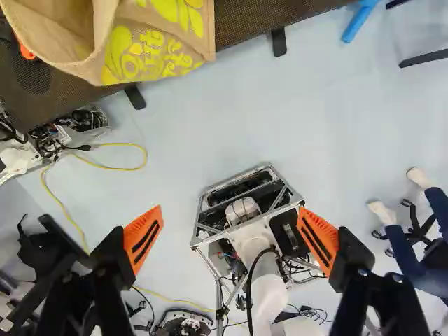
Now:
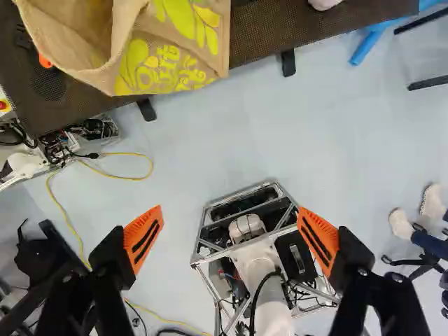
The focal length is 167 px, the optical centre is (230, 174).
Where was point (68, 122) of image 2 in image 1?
[56, 115]
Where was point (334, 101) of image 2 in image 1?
[326, 81]
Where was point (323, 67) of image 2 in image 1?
[315, 45]
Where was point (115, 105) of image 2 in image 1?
[103, 94]
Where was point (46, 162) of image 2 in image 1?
[38, 156]
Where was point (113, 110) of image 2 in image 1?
[100, 100]
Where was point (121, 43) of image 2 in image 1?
[104, 32]
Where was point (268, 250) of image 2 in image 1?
[263, 230]
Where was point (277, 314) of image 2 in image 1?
[272, 287]
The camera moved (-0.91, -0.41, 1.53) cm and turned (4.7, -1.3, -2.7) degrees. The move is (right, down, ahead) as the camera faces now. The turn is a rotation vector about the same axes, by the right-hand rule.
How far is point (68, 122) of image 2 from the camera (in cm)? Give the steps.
Match in image 1: (56, 115)
Lens distortion: too large to triangulate
Depth by eye ≈ 43.7 cm
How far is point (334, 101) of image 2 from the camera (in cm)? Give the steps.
Match in image 1: (326, 81)
Lens distortion: small
With the camera's turn undone = (326, 81) rotated by (-4.7, 1.3, 2.7) degrees = (331, 102)
Disparity in x = 331 − 334 = -3 px, too small to triangulate
Depth by eye ≈ 104.2 cm
